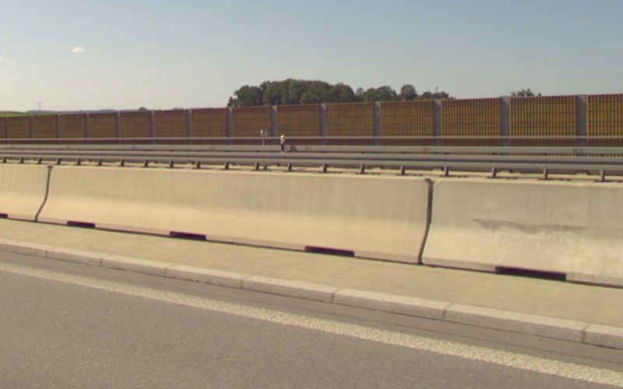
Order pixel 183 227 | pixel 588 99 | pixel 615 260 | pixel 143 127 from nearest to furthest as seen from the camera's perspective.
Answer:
pixel 615 260 → pixel 183 227 → pixel 588 99 → pixel 143 127

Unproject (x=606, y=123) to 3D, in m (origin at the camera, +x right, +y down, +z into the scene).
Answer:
(7.42, -1.82, 20.96)

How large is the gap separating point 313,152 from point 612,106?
27.7 feet

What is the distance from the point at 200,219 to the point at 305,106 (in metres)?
17.0

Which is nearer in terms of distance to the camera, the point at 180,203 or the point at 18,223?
the point at 180,203

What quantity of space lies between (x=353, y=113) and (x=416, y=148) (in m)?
3.12

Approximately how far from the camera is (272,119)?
26862mm

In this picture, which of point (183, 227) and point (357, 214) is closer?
point (357, 214)

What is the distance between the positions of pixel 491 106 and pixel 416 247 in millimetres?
15675

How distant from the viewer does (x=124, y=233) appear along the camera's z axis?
387 inches

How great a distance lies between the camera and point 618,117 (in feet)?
68.2

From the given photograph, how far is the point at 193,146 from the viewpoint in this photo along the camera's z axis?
94.6 ft

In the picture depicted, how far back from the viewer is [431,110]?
23.5 meters

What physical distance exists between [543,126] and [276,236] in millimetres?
14990

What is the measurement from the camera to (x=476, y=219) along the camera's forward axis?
7434 millimetres

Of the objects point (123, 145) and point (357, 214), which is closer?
point (357, 214)

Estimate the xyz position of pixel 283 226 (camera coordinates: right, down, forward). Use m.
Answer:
(-0.33, 0.33, 8.55)

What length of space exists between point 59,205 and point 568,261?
271 inches

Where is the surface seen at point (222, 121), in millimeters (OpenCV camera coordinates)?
(-3262, -2559, 28029)

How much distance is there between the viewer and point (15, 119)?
35.0m

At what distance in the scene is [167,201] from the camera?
9.61 m

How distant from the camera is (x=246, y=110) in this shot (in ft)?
89.6

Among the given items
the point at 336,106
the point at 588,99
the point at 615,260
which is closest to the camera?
the point at 615,260
